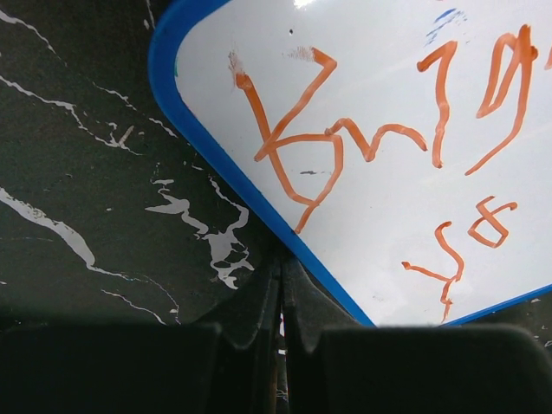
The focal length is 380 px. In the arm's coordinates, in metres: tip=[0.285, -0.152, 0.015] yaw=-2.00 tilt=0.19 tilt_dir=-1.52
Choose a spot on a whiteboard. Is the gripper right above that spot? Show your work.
Whiteboard: pixel (426, 132)
Where the gripper would land: (280, 255)
Offset right in the image ≈ 0.045 m
Offset up in the image ≈ 0.055 m
Image right, in the arm's axes = (cos(yaw), sin(yaw)) = (cos(-2.00), sin(-2.00)) = (-0.416, -0.909)
Image up, in the arm's axes = (-sin(yaw), cos(yaw)) = (0.909, -0.416)
Move = offset right * image right + offset up * image up = 0.045 * (-0.416, -0.909) + 0.055 * (0.909, -0.416) = (0.031, -0.064) m
New position = tip + move = (0.285, -0.152) + (0.031, -0.064) = (0.316, -0.216) m
Length of the move = sqrt(0.031^2 + (-0.064)^2) = 0.071 m
Lined up (within 0.02 m)? 0.071 >= 0.02, so no
